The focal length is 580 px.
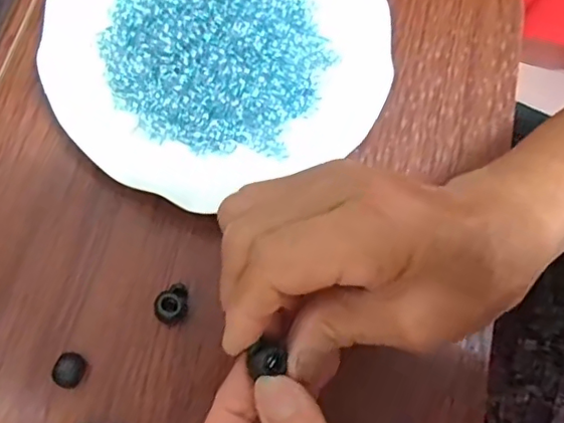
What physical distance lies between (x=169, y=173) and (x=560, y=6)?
0.77 metres

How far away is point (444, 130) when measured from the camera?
33.4 cm

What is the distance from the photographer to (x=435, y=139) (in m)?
0.33

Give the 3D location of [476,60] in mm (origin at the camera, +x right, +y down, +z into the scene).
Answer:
(114, -89, 352)

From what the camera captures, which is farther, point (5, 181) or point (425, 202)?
point (5, 181)

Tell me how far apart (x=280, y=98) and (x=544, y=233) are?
146 mm

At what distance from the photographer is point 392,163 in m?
0.33

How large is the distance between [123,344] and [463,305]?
16.3 cm

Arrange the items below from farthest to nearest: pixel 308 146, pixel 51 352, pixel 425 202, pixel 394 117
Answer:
pixel 394 117 > pixel 308 146 > pixel 51 352 > pixel 425 202

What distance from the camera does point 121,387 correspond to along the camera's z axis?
0.900ft

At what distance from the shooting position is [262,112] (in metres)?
0.30

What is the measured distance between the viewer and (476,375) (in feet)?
0.96

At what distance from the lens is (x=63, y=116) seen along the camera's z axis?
0.947 feet

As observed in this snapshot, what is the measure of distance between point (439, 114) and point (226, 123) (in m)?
0.12

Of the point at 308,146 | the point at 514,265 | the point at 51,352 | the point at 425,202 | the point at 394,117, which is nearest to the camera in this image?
the point at 425,202

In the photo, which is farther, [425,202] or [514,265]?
[514,265]

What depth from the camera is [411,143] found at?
330mm

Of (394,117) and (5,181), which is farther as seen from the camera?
(394,117)

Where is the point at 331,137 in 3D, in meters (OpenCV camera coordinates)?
(0.025, -0.039, 0.301)

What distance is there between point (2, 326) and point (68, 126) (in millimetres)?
104

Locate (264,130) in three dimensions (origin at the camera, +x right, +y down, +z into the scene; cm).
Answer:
(-0.9, -4.3, 30.2)

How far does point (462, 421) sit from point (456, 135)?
5.90 inches

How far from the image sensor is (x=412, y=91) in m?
0.34
